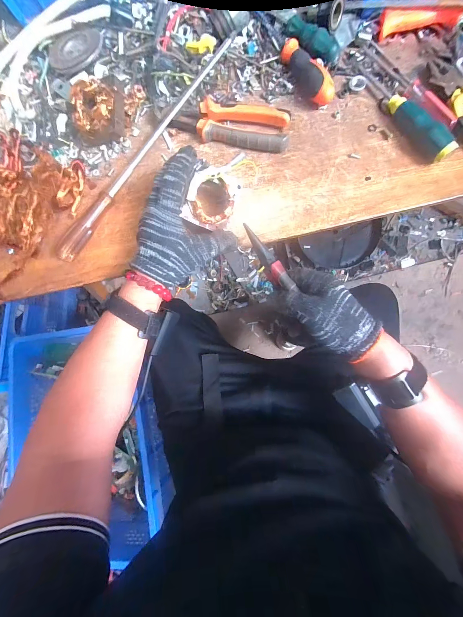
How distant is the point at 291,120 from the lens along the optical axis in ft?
1.211

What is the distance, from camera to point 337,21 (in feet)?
1.166

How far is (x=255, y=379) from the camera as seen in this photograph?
1.489ft

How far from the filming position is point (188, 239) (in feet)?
1.003

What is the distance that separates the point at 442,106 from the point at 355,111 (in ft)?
0.340

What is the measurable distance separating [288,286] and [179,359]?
0.919 feet

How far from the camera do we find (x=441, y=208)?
1039mm

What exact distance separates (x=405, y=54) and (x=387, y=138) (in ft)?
0.450

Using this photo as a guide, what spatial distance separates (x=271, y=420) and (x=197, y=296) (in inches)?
29.49

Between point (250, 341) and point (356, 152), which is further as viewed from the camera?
point (250, 341)

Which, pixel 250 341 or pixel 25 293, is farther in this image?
pixel 250 341

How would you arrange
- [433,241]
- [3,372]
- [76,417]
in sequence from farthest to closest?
[433,241] > [3,372] > [76,417]

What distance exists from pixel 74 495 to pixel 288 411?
289 millimetres

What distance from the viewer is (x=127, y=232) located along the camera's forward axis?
374 millimetres

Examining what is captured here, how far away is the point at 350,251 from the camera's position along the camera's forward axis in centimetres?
102.8

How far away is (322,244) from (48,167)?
95.0cm

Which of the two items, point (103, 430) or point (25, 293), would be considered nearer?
point (103, 430)

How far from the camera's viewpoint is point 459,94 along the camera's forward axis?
1.068ft

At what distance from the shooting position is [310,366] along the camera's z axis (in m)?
0.470

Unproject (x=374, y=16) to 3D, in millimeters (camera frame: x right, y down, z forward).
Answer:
(209, -427, 365)

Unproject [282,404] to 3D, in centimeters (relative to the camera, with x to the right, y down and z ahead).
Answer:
(8.4, 15.7, 40.9)

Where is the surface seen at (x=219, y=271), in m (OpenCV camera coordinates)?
(-0.052, -0.165, 1.117)

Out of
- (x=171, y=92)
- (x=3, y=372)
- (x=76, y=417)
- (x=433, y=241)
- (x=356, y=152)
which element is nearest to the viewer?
(x=76, y=417)
